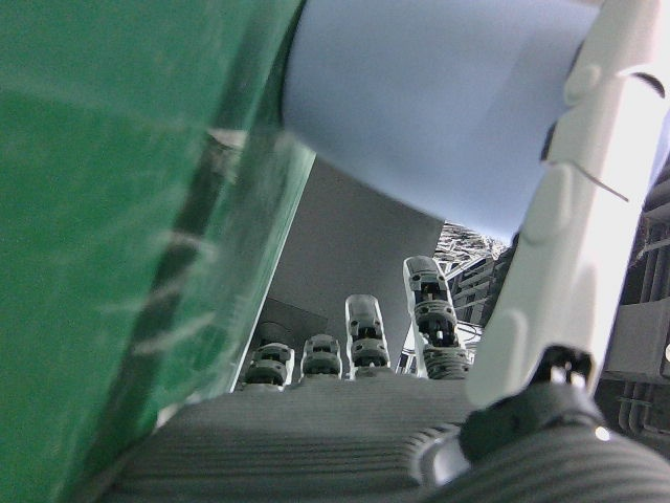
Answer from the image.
<question>Tell me by how much the spot at pixel (322, 122) is farther from the camera than the spot at pixel (246, 94). (in inches)</question>
<answer>1.4</answer>
<question>I want the depth gap: how far behind the spot at pixel (169, 124) is the cup seen at (439, 105) (inches)?</question>
<answer>2.1</answer>
<question>How far is the spot at pixel (477, 432) from me, looking through this camera (inches)?</question>
<answer>2.8</answer>
